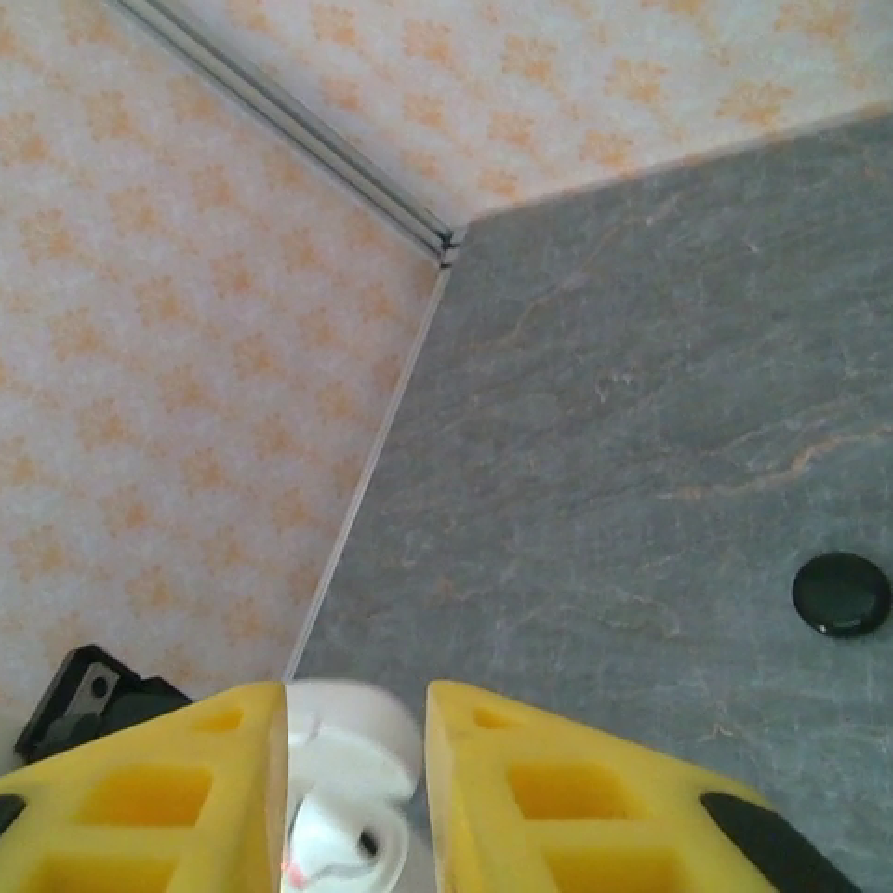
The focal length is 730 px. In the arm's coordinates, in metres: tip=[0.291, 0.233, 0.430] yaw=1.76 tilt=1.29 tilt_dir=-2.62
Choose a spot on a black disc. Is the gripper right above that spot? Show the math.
Black disc: at (841, 590)
Where the gripper would land: right of the image
Offset right in the image ~ -0.019 m
Offset up in the image ~ 0.163 m
Image right, in the arm's axes = (cos(yaw), sin(yaw)) = (cos(1.76), sin(1.76)) = (-0.188, 0.982)
Image up, in the arm's axes = (-sin(yaw), cos(yaw)) = (-0.982, -0.188)
Move = offset right * image right + offset up * image up = -0.019 * (-0.188, 0.982) + 0.163 * (-0.982, -0.188) = (-0.156, -0.049) m
Target = tip + move = (0.291, 0.233) + (-0.156, -0.049) = (0.135, 0.184) m
Distance to move = sqrt((-0.156)**2 + (-0.049)**2) = 0.164 m
Lined up (within 0.02 m)? 0.164 >= 0.02, so no
